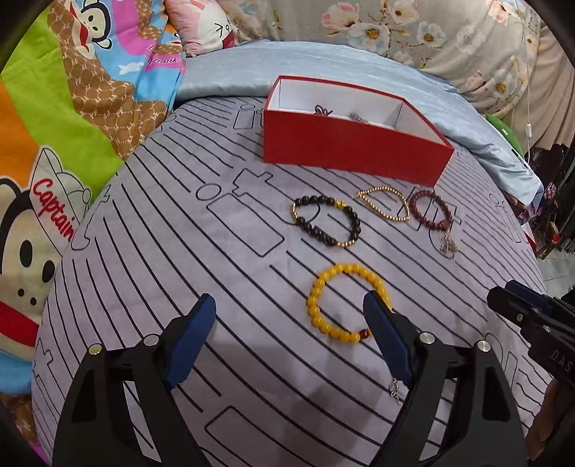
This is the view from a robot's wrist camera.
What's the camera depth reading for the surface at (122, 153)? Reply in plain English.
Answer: Looks like 0.291 m.
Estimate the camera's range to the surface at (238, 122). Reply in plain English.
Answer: Somewhere near 0.304 m.
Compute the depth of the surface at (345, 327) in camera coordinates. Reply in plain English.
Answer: 0.143 m from the camera.
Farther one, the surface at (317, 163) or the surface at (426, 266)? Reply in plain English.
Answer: That's the surface at (317, 163).
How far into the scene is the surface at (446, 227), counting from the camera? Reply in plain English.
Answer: The depth is 0.202 m.
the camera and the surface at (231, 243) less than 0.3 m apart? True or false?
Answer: true
